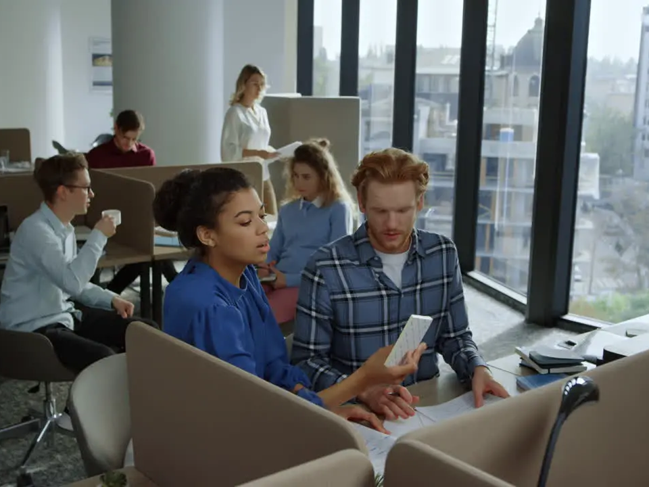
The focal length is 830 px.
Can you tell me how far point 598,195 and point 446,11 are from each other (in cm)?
214

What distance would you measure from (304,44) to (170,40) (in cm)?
203

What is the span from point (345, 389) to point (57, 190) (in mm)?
1977

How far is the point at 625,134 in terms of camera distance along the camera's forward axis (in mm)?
4726

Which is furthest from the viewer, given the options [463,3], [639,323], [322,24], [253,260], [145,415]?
[322,24]

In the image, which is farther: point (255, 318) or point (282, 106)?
point (282, 106)

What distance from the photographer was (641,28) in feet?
15.0

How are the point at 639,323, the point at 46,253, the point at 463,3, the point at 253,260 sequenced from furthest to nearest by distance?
the point at 463,3 → the point at 46,253 → the point at 639,323 → the point at 253,260

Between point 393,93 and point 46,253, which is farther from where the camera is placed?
point 393,93

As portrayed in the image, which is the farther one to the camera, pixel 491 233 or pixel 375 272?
pixel 491 233

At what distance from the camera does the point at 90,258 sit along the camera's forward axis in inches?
133

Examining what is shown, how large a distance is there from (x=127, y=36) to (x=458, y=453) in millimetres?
5830

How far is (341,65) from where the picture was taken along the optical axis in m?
7.50

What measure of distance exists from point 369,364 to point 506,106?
4256 millimetres

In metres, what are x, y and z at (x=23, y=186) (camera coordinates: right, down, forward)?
(-1.65, -0.31, 4.55)

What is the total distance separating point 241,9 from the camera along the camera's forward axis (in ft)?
26.5

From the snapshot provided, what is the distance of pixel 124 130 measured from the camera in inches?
217

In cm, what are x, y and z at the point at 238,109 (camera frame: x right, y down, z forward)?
(-62, -97, 601)

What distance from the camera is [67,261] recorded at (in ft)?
11.2

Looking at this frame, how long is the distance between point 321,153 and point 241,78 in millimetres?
2430

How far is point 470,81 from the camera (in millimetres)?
6033

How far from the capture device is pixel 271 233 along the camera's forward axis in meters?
4.80

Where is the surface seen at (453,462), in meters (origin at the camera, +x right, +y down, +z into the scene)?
(0.17, 0.29, 1.11)
